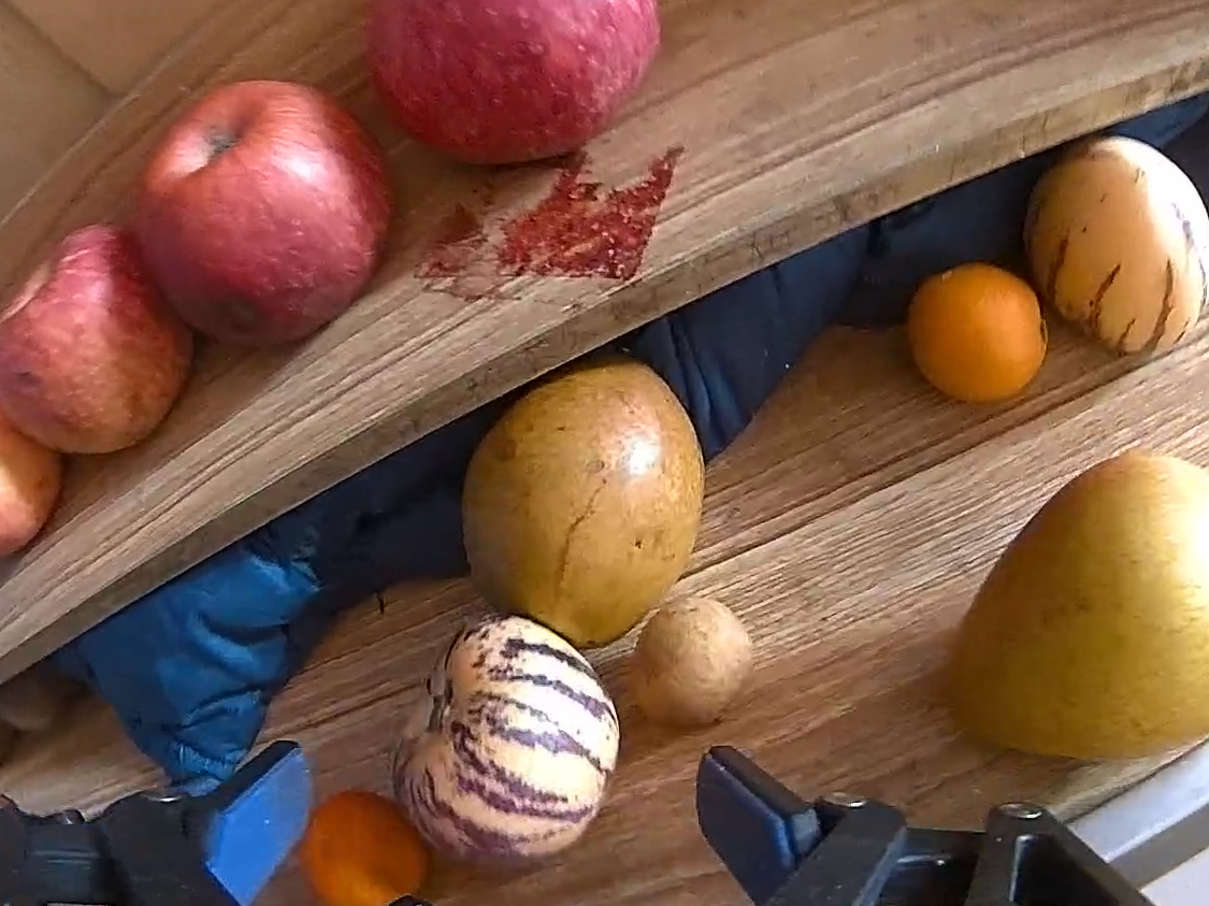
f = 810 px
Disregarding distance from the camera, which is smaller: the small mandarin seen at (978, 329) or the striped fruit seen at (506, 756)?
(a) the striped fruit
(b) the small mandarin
b
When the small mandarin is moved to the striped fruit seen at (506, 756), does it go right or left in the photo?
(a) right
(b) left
b
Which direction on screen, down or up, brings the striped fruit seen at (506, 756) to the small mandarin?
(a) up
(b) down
a
